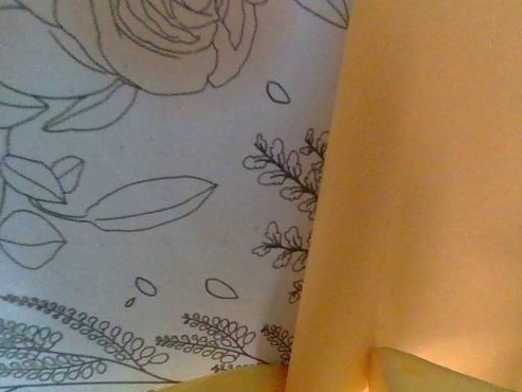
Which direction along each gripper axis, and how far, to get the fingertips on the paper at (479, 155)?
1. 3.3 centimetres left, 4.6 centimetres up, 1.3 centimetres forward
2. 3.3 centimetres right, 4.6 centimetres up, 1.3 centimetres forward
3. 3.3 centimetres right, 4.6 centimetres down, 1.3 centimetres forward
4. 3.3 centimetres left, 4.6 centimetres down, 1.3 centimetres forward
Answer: 2
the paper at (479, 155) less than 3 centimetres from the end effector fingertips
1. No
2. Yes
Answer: 1
